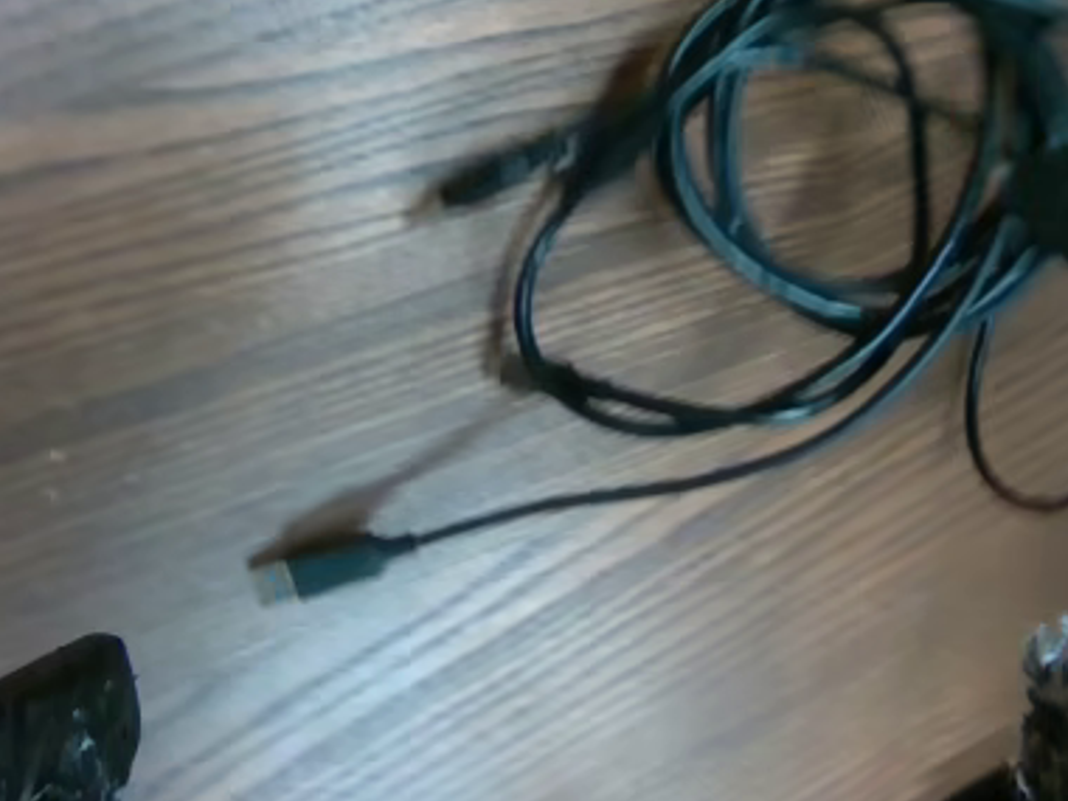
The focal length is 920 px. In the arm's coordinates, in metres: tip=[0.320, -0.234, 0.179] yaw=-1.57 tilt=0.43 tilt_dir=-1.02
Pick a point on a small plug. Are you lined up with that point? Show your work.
Small plug: pixel (338, 563)
Where the gripper would land: (353, 341)
Offset right in the image ≈ -0.008 m
Offset up in the image ≈ -0.068 m
Image right, in the arm's axes = (cos(yaw), sin(yaw)) = (cos(-1.57), sin(-1.57)) = (0.001, -1.000)
Image up, in the arm's axes = (-sin(yaw), cos(yaw)) = (1.000, 0.001)
Move = offset right × image right + offset up × image up = -0.008 × (0.001, -1.000) + (-0.068) × (1.000, 0.001) = (-0.068, 0.008) m
Target = tip + move = (0.320, -0.234) + (-0.068, 0.008) = (0.252, -0.226) m
Length of the move = √((-0.068)² + 0.008²) = 0.068 m
Lined up (within 0.02 m)? 0.068 ≥ 0.02, so no
